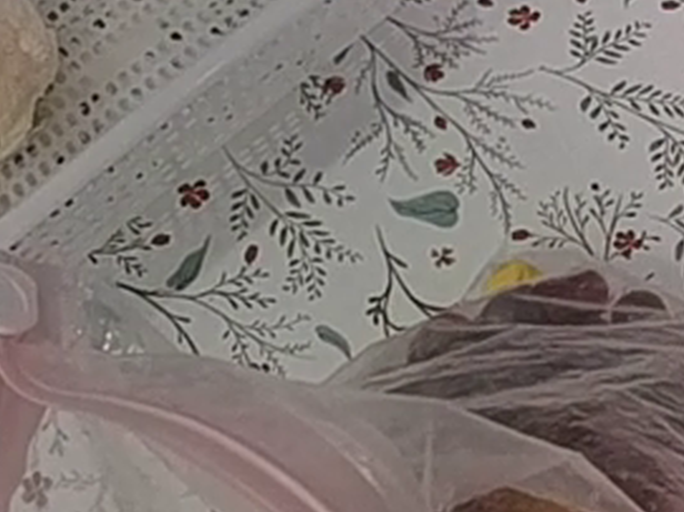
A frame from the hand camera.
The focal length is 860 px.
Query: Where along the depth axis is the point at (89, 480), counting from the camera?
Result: 37.8 centimetres.
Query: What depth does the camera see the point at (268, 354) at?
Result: Maybe 39.6 centimetres.
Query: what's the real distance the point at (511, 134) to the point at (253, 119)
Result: 13.0 centimetres or so.
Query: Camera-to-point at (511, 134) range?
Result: That's 42.0 centimetres.
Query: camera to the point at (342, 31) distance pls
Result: It's 41.6 centimetres away.
